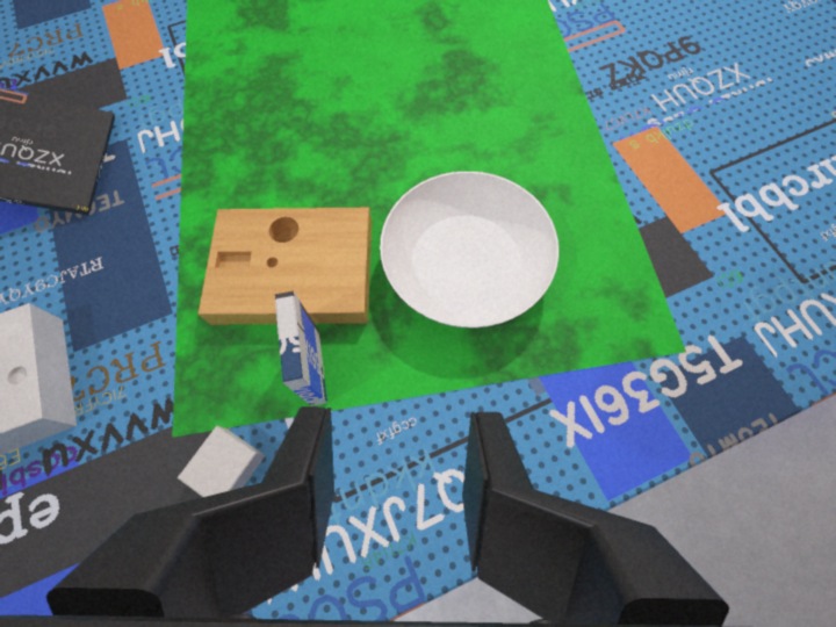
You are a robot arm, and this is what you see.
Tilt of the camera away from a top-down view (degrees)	22°
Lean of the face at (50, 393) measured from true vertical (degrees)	0°
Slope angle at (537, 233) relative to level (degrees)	52°
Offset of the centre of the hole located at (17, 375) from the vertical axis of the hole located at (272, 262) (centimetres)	16 cm
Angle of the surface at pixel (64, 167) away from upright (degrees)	66°
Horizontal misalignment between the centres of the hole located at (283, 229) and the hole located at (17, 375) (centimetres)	18 cm
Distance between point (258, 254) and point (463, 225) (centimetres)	14 cm
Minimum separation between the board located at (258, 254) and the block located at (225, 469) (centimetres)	7 cm
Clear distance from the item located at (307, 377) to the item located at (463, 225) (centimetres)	5 cm
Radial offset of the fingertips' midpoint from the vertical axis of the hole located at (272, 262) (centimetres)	17 cm
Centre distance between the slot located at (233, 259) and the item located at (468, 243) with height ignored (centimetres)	15 cm
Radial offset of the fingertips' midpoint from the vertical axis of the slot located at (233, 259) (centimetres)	19 cm
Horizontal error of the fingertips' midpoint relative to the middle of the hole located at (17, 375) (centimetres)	24 cm
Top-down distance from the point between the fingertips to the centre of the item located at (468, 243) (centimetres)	15 cm
